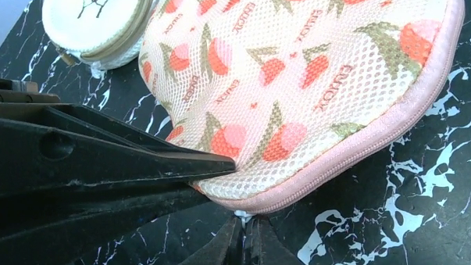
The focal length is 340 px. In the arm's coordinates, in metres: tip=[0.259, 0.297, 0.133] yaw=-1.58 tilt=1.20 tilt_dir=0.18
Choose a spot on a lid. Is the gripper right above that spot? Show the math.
Lid: pixel (87, 16)
Going straight down, the gripper lands at: (319, 244)
Gap right in the image ~ -0.242 m
Gap up in the image ~ 0.265 m
Image right, in the arm's axes = (cos(yaw), sin(yaw)) = (cos(-1.58), sin(-1.58)) = (-0.009, -1.000)
Image up, in the arm's axes = (-sin(yaw), cos(yaw)) = (1.000, -0.009)
Move = gap right * image right + gap up * image up = -0.242 * (-0.009, -1.000) + 0.265 * (1.000, -0.009) = (0.267, 0.240) m
Goal = tip + move = (0.259, 0.297) + (0.267, 0.240) = (0.526, 0.537) m
Distance to move = sqrt(0.267**2 + 0.240**2) = 0.359 m
Lined up (within 0.02 m)? 0.359 >= 0.02, so no
